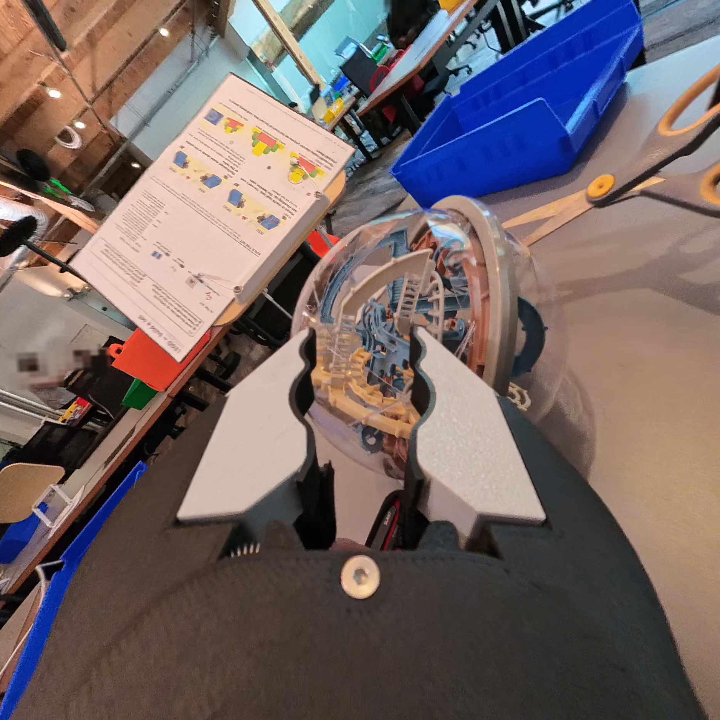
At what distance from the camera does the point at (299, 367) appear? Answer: 105 millimeters
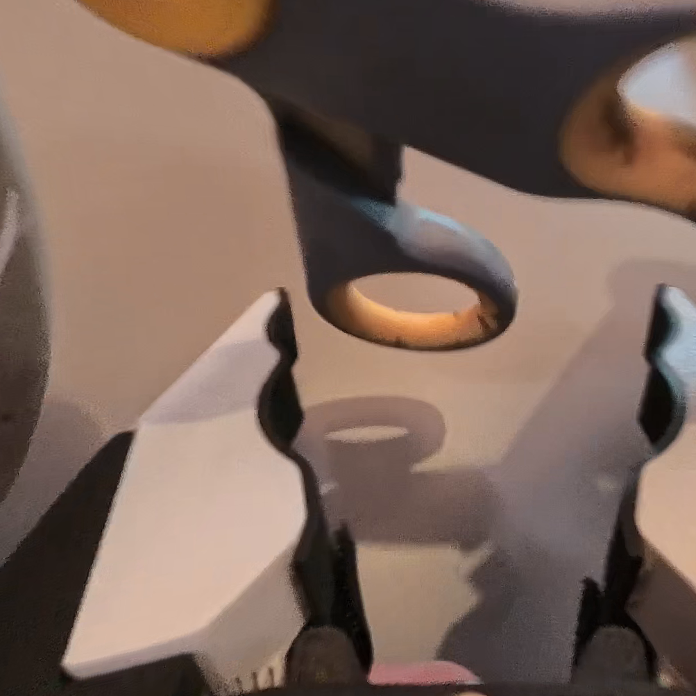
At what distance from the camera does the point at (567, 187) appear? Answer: 64 millimeters
